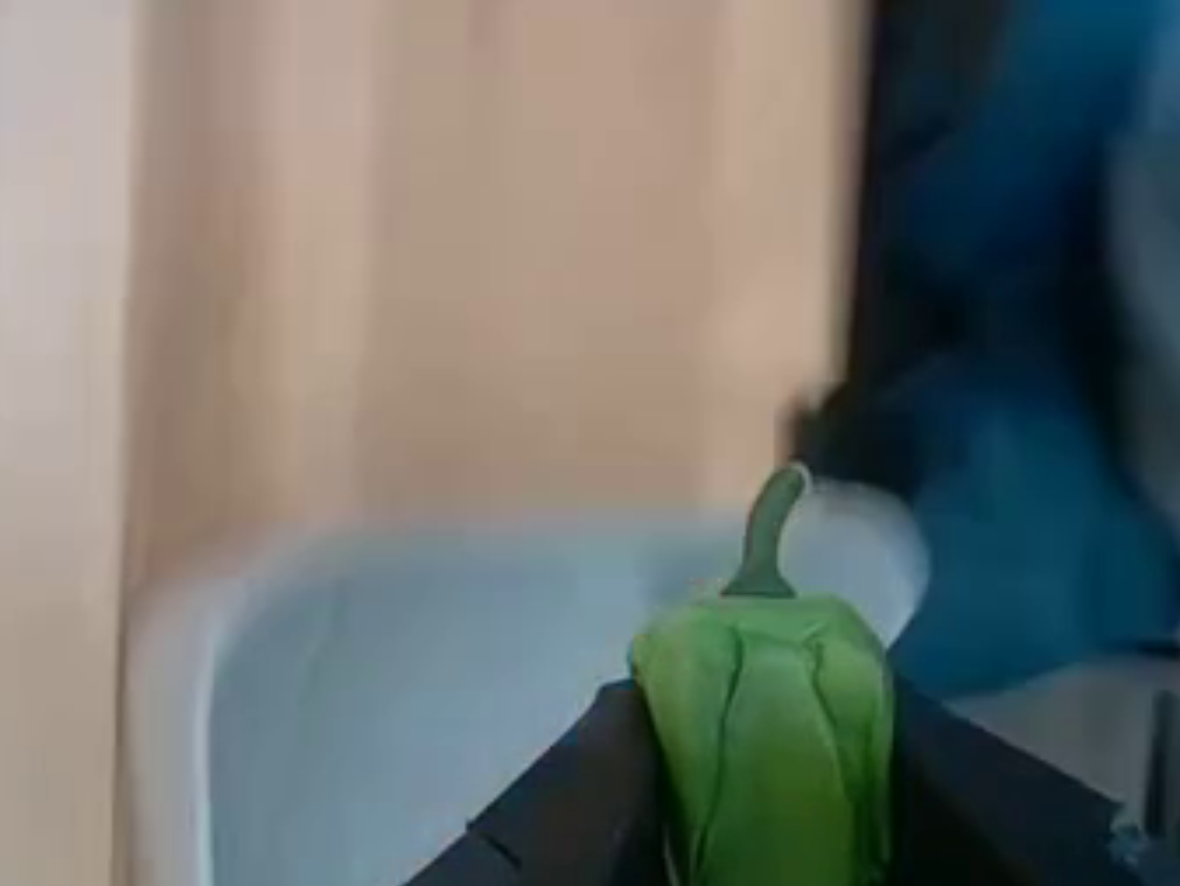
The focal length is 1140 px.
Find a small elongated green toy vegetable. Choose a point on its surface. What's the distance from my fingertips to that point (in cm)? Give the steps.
Where the fingertips would meet: pixel (749, 746), depth ~ 11.0 cm
Small elongated green toy vegetable: pixel (761, 674), depth ~ 9.0 cm
Ahead = object depth - fingertip depth = 9.0 - 11.0 = -2.0 cm
Right of the fingertips ~ -0.1 cm
Down from the fingertips ~ -0.9 cm
Distance = sqrt(ahead**2 + right**2 + down**2) = sqrt((-2.0)**2 + (-0.1)**2 + (-0.9)**2) = 2.2 cm
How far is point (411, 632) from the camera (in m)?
0.25
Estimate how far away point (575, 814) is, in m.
0.08
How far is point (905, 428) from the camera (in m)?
0.34
